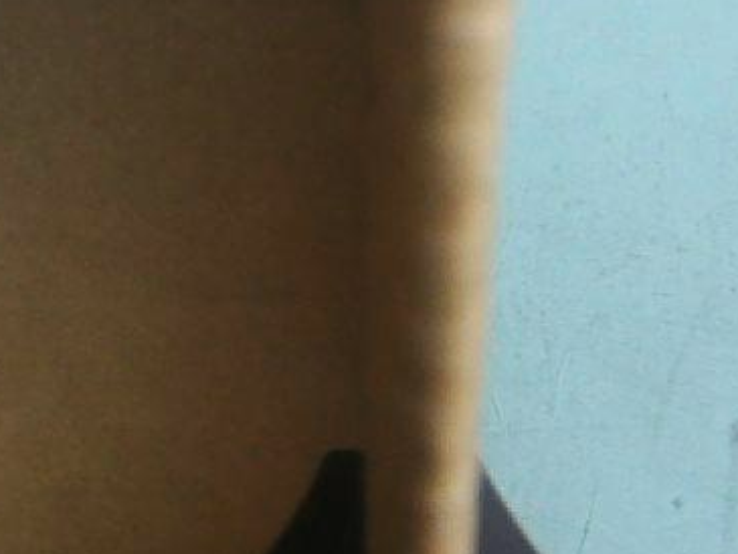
What is the distance between the camera and point column 720, row 15, in inches? Round it.
17
What is the distance between the camera and point column 540, row 41, in inches? Round it.
17
What is the distance between the camera and point column 512, row 538, in inches? Round it.
4
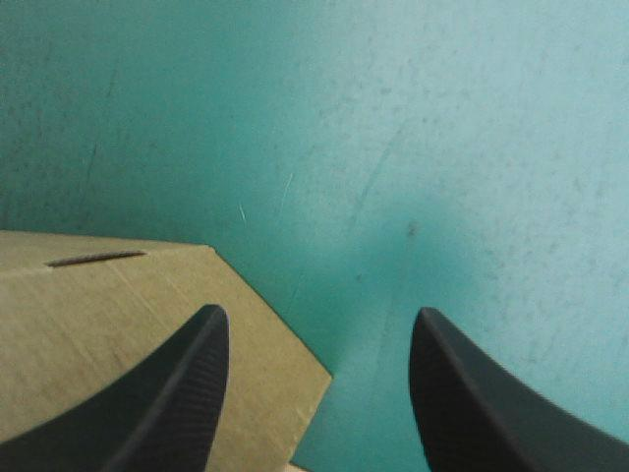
What is the distance between the camera and point column 590, row 33, in inches? Round it.
9
What is the distance between the camera and point column 30, row 331, in inches? Round it.
6
What is the distance between the camera and point column 223, row 112, in inches? Round it.
11
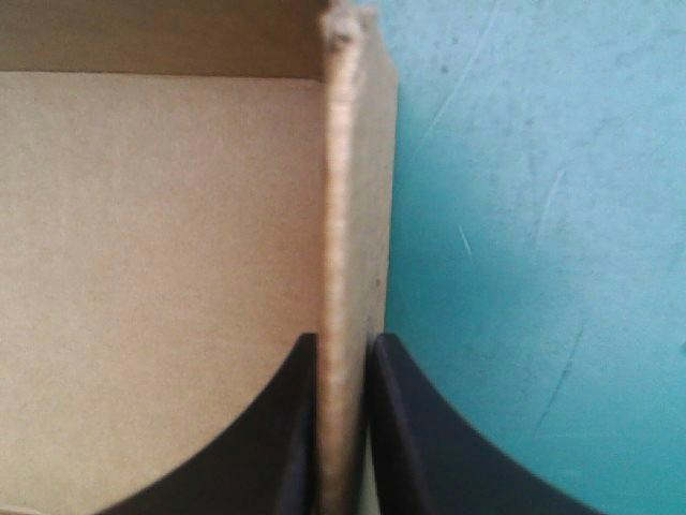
What is the distance between the camera and point column 190, row 382, in inches? Round it.
8
What is the distance between the camera and point column 594, row 487, in inches? Round it.
7
What is the distance between the camera and point column 412, row 27, in inches? Round it.
7
